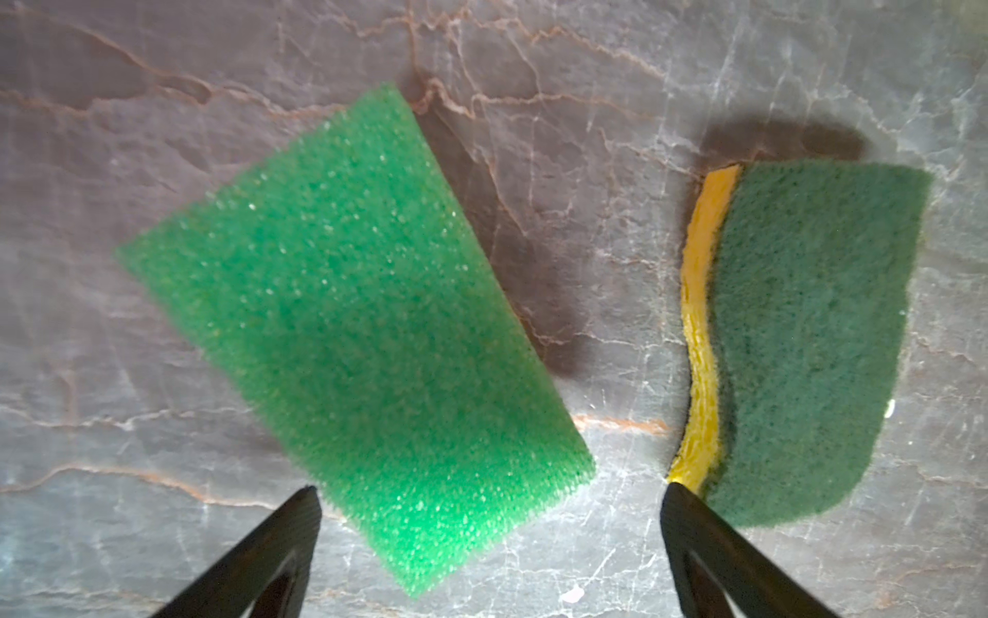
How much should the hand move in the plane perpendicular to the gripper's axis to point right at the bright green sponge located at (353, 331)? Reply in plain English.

Lining up the fingers on the bright green sponge located at (353, 331) means moving them 0.034 m to the left and 0.045 m up.

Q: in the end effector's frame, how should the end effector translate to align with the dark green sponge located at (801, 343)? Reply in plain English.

Lining up the fingers on the dark green sponge located at (801, 343) means moving them 0.094 m to the right and 0.031 m up.

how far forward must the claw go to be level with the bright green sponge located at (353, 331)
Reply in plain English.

To be level with the bright green sponge located at (353, 331), the gripper must still advance 0.011 m.

